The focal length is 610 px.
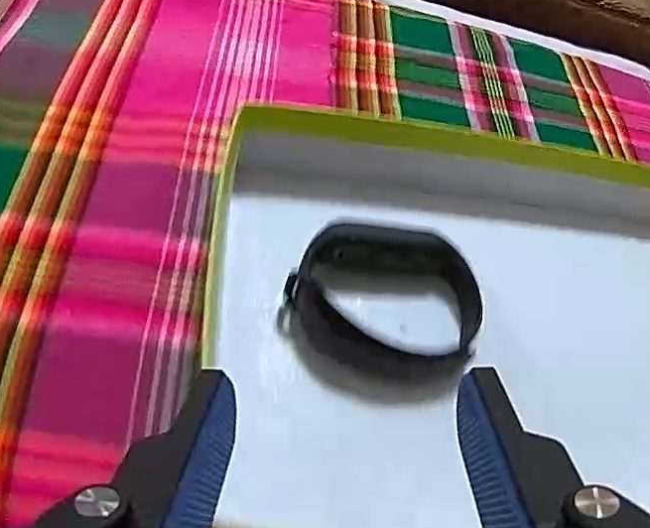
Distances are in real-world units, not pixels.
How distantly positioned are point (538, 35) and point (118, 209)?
38.5 centimetres

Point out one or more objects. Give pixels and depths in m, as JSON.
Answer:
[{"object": "plaid cloth", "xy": [5, 298], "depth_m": 0.181}, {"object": "tray", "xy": [600, 338], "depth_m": 0.224}]

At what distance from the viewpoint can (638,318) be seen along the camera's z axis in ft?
0.771

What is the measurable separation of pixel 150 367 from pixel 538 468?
0.129 m

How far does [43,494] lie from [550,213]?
227 millimetres

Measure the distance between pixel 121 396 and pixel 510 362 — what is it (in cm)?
13.2

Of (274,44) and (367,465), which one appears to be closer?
(367,465)

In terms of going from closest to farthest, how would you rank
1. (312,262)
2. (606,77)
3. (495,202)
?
(312,262), (495,202), (606,77)

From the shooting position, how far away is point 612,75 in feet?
1.157

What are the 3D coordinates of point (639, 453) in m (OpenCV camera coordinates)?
(0.115, 0.072, 0.197)

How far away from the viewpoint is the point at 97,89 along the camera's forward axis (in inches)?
9.67

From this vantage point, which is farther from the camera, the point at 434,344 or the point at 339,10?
the point at 339,10

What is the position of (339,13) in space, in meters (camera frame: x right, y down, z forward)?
(0.008, -0.137, 0.316)

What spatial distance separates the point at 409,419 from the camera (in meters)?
0.189

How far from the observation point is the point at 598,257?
9.85 inches

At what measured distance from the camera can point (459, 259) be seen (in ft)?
0.696

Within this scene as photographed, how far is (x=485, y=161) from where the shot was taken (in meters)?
0.240

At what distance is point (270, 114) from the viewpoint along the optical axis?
0.713 feet
